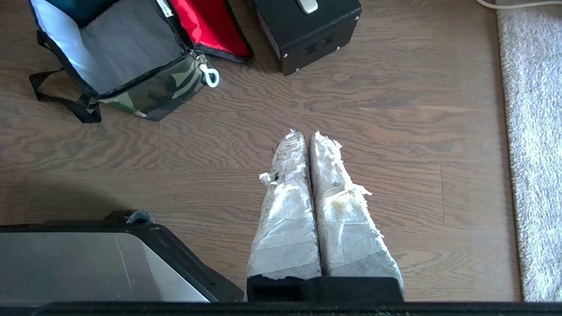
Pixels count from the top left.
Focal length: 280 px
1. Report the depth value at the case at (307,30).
19.9 in
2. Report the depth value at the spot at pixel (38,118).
26.4 in
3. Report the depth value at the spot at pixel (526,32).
24.1 in
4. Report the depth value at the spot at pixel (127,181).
25.4 in
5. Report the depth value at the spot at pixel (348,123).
24.6 in
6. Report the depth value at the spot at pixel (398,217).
23.6 in
